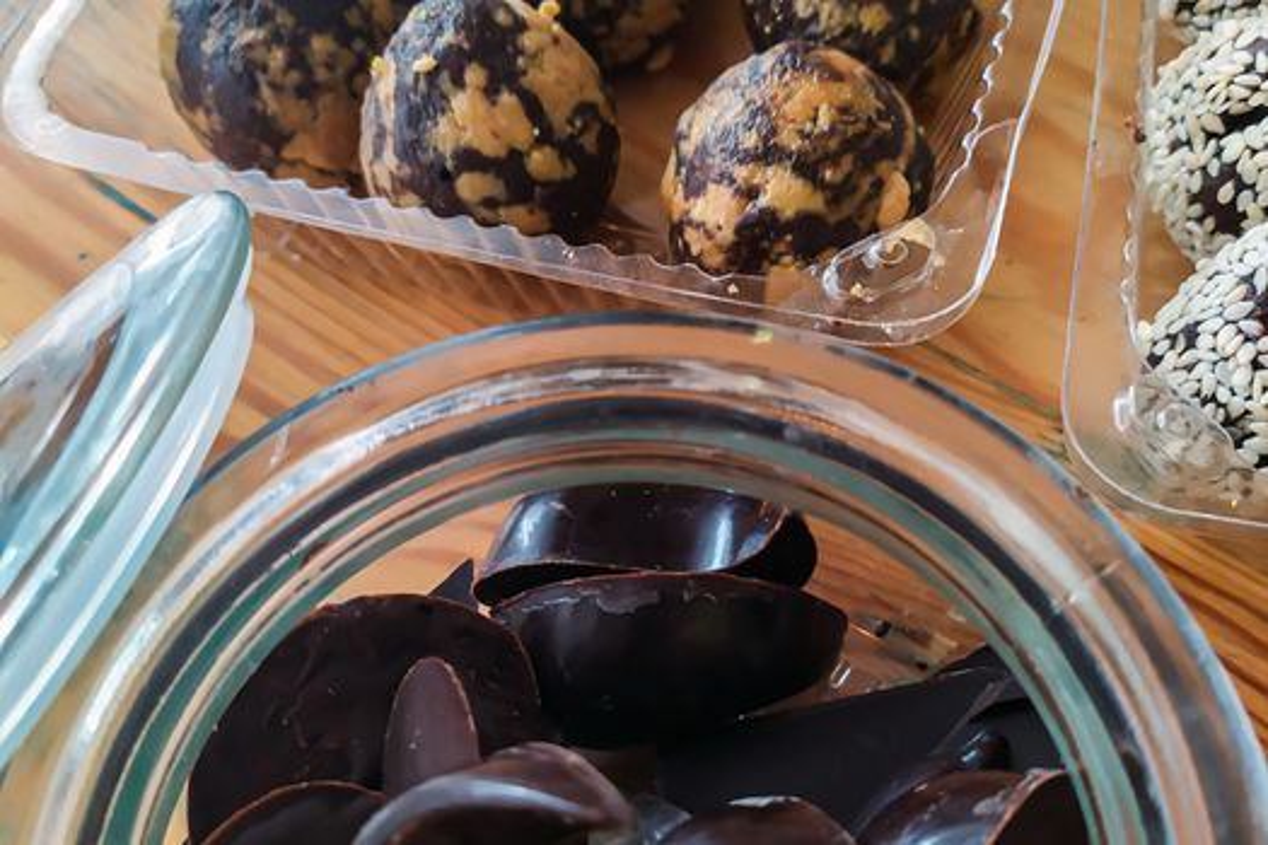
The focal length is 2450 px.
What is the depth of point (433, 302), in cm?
33.4
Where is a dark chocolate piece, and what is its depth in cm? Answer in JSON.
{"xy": [827, 747], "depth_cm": 24.6}
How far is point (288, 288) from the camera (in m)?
0.337
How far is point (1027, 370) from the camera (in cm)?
32.1
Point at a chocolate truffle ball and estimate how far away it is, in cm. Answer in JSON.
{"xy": [790, 162], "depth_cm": 31.3}
